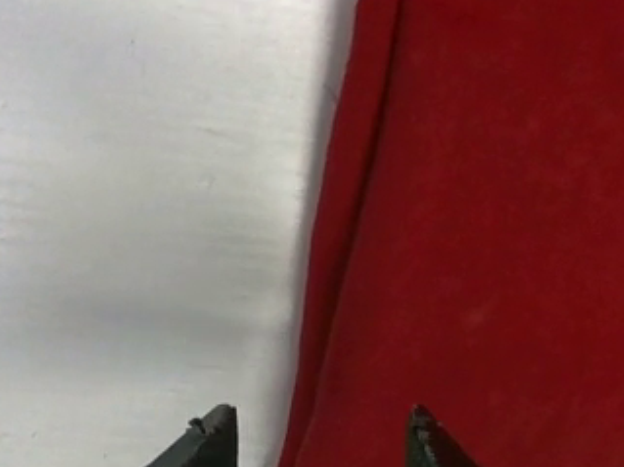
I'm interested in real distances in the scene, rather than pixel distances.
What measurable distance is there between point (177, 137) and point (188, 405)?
2.53 inches

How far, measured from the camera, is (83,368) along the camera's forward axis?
0.176 metres

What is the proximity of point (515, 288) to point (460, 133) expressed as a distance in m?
0.042

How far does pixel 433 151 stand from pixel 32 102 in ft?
0.272

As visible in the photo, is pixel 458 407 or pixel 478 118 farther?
pixel 458 407

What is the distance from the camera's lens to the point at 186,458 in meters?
0.109

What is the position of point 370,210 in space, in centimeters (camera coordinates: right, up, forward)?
(1.3, 0.5, 17.1)

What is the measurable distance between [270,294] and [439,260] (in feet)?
0.132

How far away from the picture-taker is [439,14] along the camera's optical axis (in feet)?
0.525

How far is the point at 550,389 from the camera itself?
196mm

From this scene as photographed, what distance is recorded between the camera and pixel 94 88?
16.0 centimetres

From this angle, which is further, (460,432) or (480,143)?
(460,432)

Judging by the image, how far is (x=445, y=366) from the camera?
0.617 feet

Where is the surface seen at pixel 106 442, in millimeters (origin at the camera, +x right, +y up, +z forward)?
(-50, -51, 182)

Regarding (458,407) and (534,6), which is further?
(458,407)

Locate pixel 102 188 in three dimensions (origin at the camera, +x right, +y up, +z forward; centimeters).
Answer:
(-4.4, 0.9, 16.6)

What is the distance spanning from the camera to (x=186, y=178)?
0.169 metres

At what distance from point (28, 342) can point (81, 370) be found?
13mm

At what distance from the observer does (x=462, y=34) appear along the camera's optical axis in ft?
0.531

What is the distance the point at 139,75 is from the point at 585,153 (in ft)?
0.329

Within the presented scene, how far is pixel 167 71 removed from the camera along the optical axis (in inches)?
6.39
